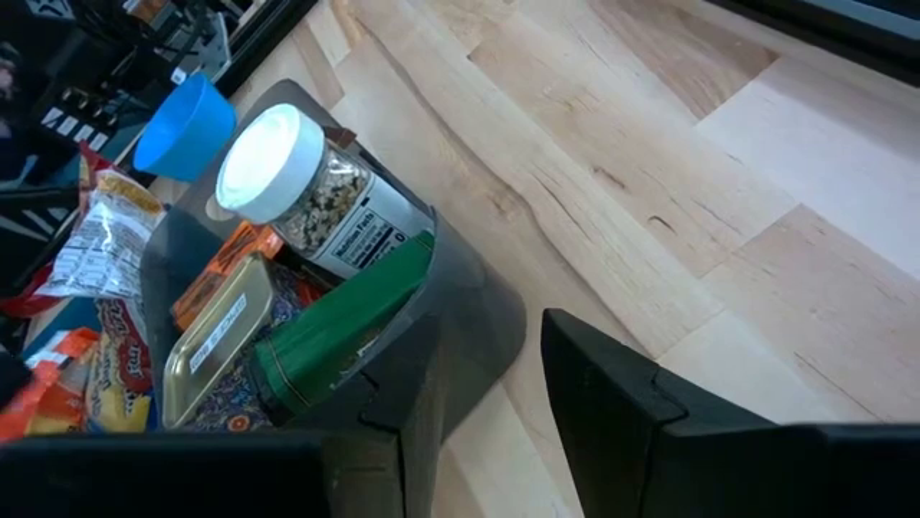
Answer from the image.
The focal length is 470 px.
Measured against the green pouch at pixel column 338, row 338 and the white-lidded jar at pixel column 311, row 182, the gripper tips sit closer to the green pouch.
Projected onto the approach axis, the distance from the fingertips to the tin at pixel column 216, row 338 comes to 0.063 m.
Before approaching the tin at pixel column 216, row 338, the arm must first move 0.105 m to the left and 0.038 m down.
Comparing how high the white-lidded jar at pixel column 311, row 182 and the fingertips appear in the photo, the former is higher.
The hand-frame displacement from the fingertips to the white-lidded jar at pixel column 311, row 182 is 0.063 m to the left, 0.023 m up and 0.068 m forward.
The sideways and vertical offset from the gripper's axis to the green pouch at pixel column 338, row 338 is 0.049 m to the left and 0.022 m down.
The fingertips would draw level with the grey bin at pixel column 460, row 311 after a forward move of 0.047 m.
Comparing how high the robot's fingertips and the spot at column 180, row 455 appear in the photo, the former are higher.
